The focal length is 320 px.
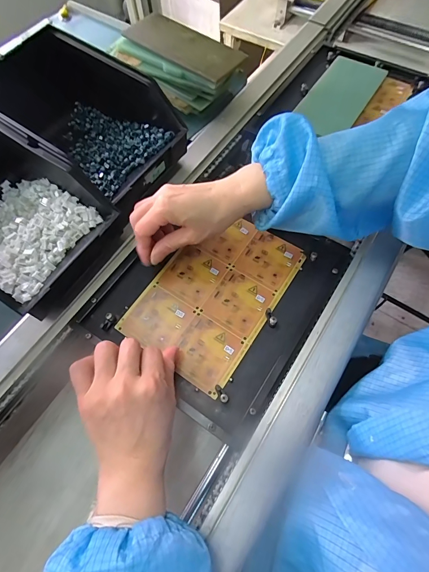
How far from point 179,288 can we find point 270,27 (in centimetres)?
81.3

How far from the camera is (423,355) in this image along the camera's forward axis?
312 millimetres

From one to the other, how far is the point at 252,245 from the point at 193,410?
21.4 centimetres

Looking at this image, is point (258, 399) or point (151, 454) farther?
point (258, 399)

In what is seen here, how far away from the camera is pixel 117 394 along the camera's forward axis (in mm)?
263

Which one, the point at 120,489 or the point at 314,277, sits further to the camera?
the point at 314,277

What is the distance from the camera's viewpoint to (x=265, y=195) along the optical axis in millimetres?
316

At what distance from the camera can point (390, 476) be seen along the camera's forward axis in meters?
0.24

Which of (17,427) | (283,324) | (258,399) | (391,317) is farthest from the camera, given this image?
(391,317)

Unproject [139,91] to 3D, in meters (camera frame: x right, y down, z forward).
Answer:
(-0.095, -0.247, 0.405)

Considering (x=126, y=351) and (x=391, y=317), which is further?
(x=391, y=317)

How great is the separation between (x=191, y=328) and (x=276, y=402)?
0.404ft

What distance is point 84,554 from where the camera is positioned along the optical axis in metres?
0.23

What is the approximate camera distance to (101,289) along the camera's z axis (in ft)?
1.28

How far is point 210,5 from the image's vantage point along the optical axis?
102.6 centimetres

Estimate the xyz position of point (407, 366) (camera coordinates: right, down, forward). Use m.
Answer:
(0.191, 0.079, 0.315)

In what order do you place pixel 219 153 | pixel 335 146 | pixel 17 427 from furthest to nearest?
pixel 219 153
pixel 17 427
pixel 335 146

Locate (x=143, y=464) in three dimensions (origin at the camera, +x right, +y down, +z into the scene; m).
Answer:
(-0.059, 0.148, 0.265)

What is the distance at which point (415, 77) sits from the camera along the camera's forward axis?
54.3 cm

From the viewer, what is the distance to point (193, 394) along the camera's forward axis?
1.119ft

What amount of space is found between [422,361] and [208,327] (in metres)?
0.22

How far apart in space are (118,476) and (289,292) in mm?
260

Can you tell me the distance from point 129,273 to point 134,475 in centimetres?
22.4
